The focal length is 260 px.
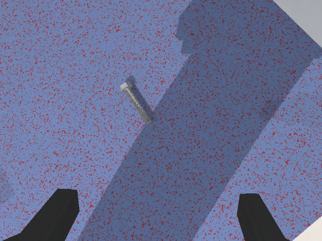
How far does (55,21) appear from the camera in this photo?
254 millimetres

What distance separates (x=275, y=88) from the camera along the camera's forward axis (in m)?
0.21

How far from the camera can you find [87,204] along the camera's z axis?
22.8 cm

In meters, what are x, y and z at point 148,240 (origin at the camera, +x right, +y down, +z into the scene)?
(-0.010, 0.097, 0.216)

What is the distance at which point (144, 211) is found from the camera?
0.22 m

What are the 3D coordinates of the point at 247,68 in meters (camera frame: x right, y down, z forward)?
(0.073, -0.044, 0.216)

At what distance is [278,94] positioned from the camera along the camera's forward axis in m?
0.21

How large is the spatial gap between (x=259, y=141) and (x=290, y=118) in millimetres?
32

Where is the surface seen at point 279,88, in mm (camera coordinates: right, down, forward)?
(98, -26, 209)

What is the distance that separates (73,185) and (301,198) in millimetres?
188

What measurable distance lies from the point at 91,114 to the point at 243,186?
0.14 meters

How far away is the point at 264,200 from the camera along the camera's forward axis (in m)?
0.20

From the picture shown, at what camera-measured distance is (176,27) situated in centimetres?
23.1

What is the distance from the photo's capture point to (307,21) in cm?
21.1

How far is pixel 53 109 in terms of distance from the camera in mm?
244
